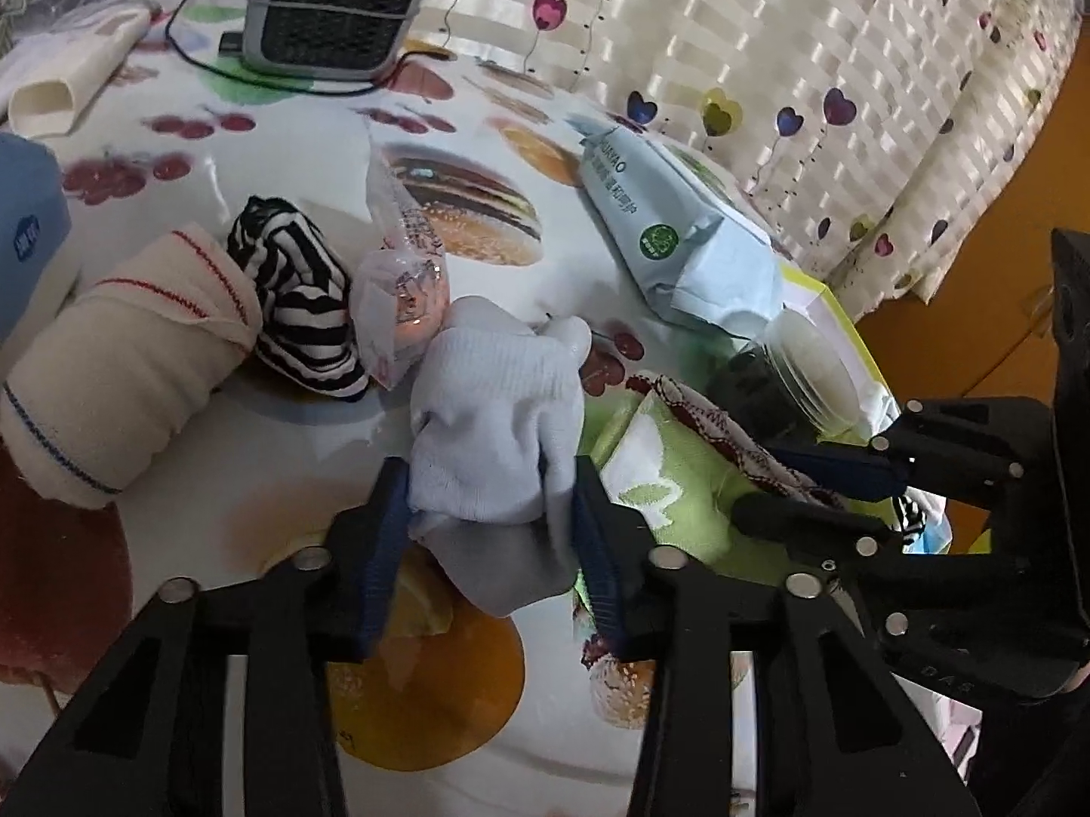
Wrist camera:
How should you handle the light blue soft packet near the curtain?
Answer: Grip it gently around its middle so that you don't squash or tear the packaging.
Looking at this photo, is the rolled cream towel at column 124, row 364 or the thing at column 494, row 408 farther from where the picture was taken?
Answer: The thing at column 494, row 408
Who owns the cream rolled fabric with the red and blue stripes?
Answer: I can't tell from the photo.
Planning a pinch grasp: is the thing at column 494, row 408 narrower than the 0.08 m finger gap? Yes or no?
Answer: Yes
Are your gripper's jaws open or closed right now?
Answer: The jaws are partly open, with a pale fabric item between them.
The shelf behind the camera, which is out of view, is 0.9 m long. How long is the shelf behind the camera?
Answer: 0.9 m
